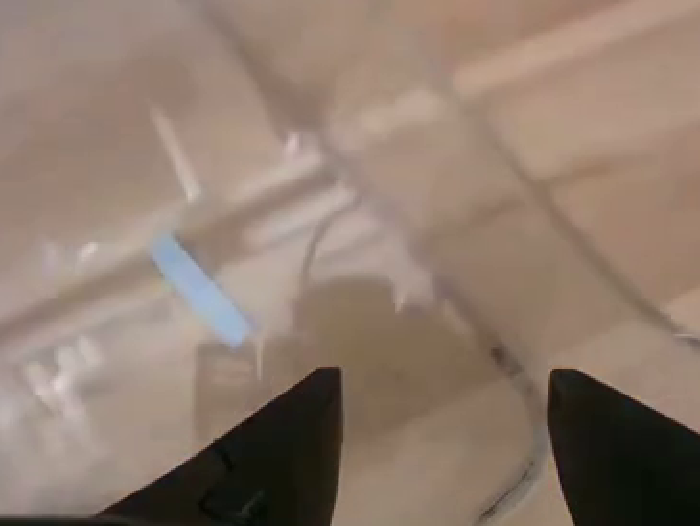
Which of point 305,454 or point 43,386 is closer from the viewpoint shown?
point 305,454

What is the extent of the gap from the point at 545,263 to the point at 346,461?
0.271ft

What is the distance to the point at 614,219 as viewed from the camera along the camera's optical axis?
0.617 ft

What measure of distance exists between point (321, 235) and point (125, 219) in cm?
5.4

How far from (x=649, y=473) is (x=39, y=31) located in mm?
184

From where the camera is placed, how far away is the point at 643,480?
63 mm

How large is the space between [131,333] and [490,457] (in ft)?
0.354

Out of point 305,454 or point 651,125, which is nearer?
point 305,454

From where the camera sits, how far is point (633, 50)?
0.194 meters

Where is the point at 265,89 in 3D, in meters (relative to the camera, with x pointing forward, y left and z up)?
(0.181, 0.024, 0.050)

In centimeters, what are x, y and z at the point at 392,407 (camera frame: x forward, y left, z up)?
(17.4, -1.2, -4.1)

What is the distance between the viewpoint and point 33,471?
16.7 centimetres

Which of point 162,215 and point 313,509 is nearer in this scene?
point 313,509

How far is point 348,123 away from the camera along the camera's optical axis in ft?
0.598

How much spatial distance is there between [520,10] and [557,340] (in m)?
0.102

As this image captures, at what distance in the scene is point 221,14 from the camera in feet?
0.597

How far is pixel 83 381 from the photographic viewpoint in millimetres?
169

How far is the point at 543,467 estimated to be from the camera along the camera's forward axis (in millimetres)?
84

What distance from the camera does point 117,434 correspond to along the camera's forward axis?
169 millimetres

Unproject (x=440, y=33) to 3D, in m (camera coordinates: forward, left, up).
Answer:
(0.189, -0.027, 0.069)

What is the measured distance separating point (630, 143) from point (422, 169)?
0.067m
